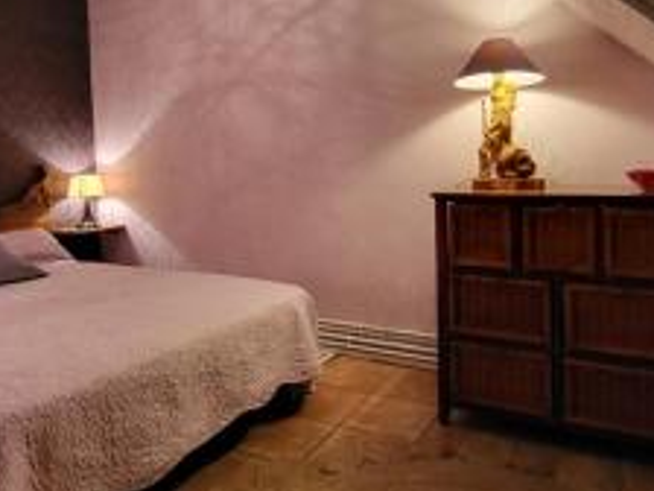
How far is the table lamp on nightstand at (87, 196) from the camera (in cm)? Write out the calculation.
Endpoints: (86, 170), (86, 226)
True span ≈ 34.6 cm
Apparent span = 226 − 170 = 56 px
Focal length ≈ 580 px
Depth = focal length × true span / apparent span = 580 × 34.6 / 56 = 358.4 cm
